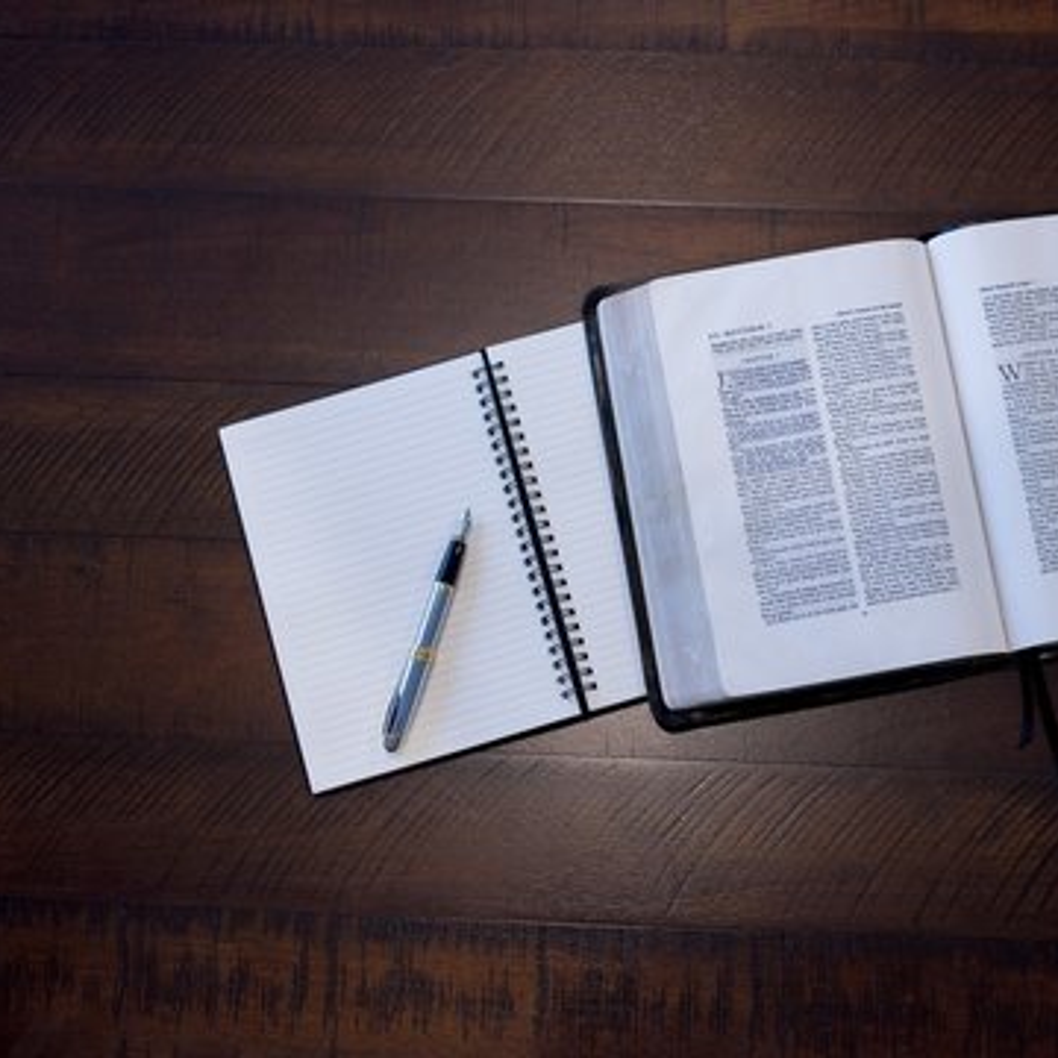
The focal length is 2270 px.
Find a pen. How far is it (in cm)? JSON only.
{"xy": [424, 642], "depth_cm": 125.4}
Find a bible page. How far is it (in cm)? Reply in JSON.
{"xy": [815, 471], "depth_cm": 122.7}
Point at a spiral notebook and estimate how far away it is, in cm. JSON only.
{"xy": [392, 533], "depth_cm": 127.2}
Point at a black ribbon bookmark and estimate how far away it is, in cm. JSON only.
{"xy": [1038, 712], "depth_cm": 127.2}
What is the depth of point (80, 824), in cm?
127.0
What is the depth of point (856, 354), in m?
1.231
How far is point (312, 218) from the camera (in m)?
1.312
